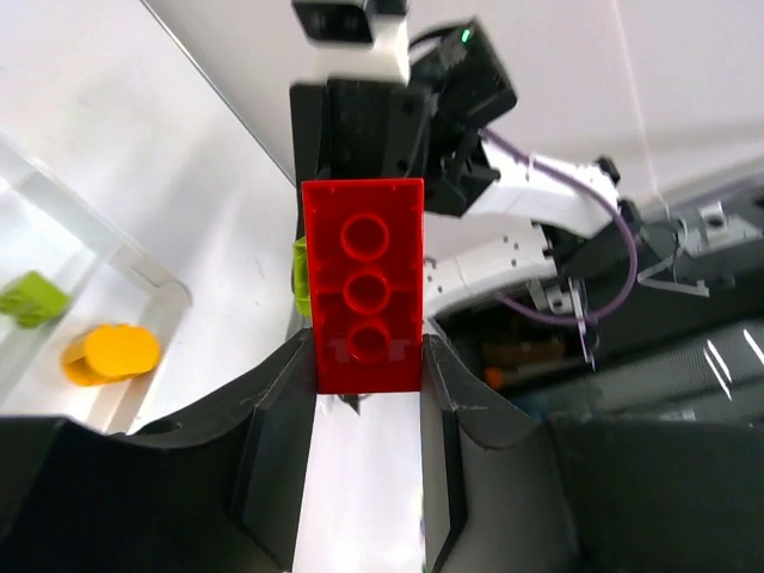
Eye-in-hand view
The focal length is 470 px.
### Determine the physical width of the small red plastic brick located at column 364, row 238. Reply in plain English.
1.2in or so.

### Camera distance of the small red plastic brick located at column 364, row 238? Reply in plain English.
Somewhere near 4.8in.

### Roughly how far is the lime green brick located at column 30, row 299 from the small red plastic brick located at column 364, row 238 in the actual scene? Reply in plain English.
It's about 12.2in.

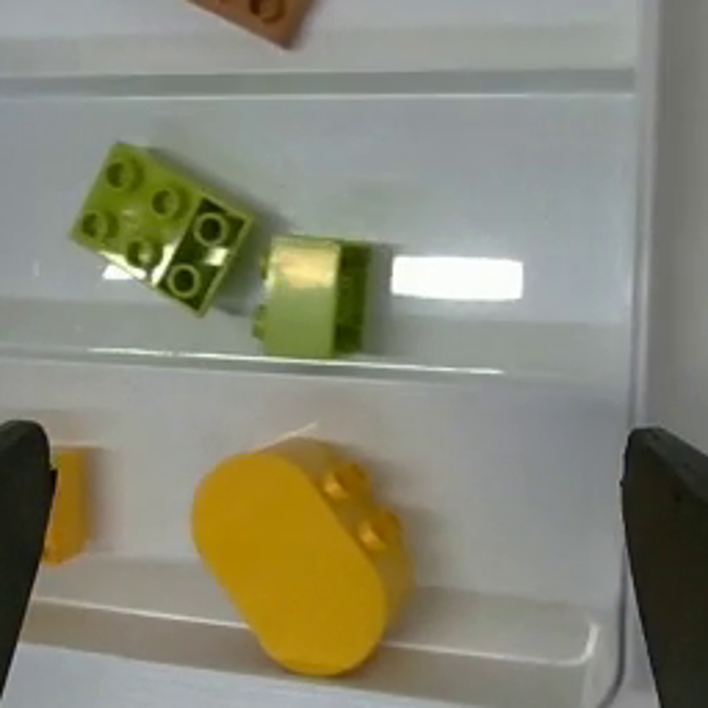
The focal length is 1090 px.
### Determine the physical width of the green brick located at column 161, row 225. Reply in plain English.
1.3in or so.

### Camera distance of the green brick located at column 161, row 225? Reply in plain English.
Somewhere near 12.0in.

